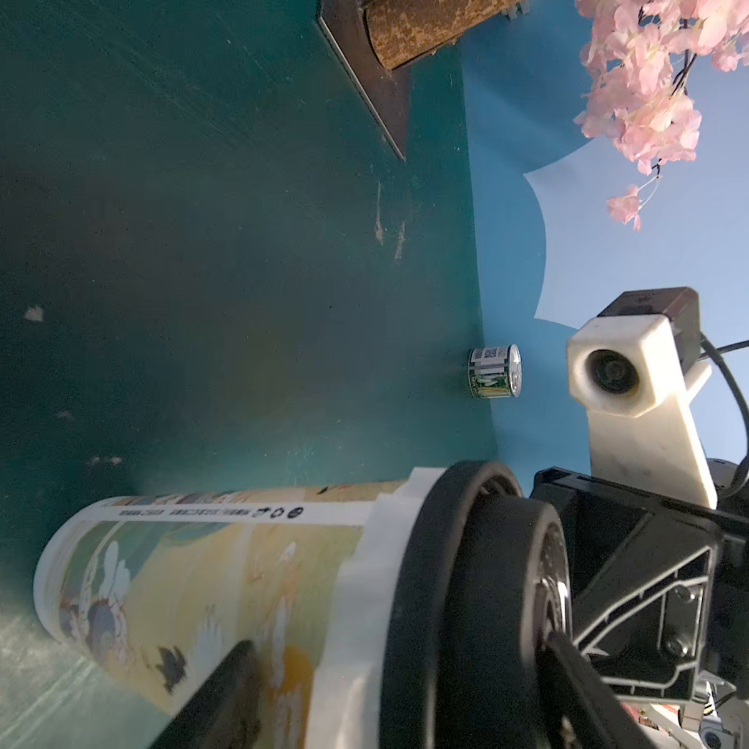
Operator: What vertical jog, in the gripper's own frame, puts the fingertips in line with the brown trunk?
Robot: Roughly 183 millimeters up.
Operator: Along the line the hand is pointing, how far ahead of the fingertips does the brown trunk lie?
Robot: The brown trunk is 374 millimeters ahead.
Operator: Gripper needs to go left or right to reach the brown trunk?
Robot: Right, judging by the image.
